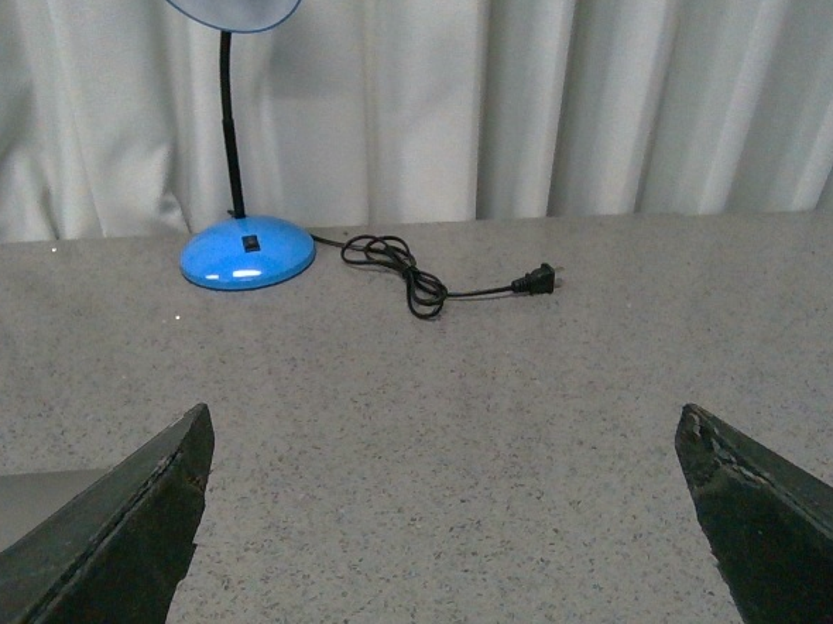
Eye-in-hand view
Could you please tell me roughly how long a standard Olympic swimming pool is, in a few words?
About 50 metres long
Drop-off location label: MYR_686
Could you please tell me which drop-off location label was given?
The drop-off location label is MYR_686.
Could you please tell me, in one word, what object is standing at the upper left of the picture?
Lamp
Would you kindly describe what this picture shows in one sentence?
A lamp with a blue base and a bundled black power cord sits on a speckled grey surface in front of a pale curtain, with two dark gripper fingers at the lower edges.
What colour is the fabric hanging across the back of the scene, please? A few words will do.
White or very light grey
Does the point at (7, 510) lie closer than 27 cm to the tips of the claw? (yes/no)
no
